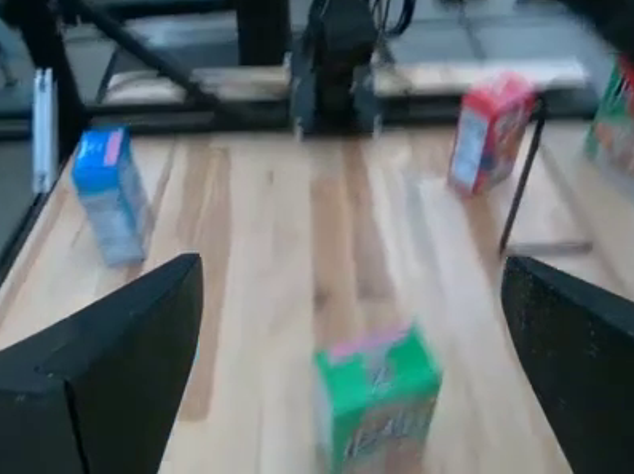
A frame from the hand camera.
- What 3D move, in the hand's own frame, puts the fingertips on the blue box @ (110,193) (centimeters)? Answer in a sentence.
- The fingertips will meet the blue box @ (110,193) after a gripper-frame move of 19.9 centimeters to the left, 11.9 centimeters down and 36.1 centimeters forward.
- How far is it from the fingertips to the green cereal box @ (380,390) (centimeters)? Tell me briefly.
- roughly 22.4 centimeters
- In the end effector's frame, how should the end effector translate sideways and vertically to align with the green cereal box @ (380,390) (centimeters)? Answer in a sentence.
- Move 3.2 centimeters to the right and 16.3 centimeters down.
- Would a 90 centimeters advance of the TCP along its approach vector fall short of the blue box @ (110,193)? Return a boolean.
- False
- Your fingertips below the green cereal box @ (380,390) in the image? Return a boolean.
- False.
